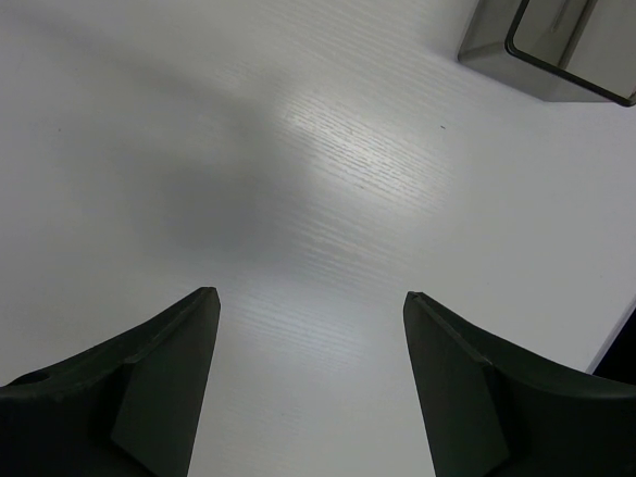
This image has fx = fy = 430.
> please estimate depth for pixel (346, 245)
0.284m
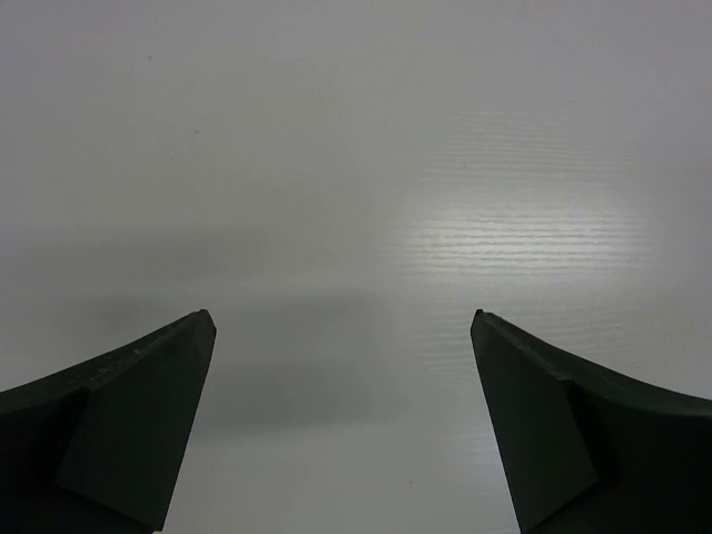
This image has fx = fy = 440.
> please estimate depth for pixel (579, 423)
0.079m
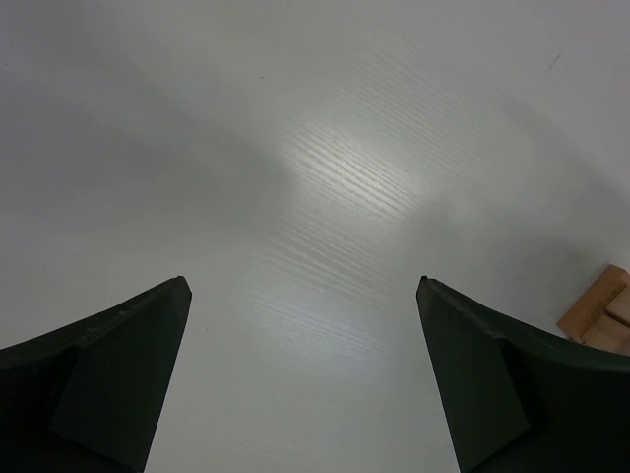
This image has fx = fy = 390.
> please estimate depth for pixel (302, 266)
0.287m
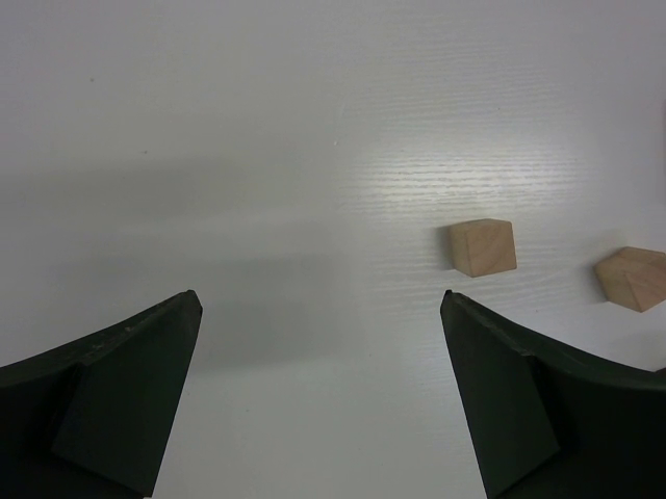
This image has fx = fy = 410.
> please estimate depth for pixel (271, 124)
0.253m
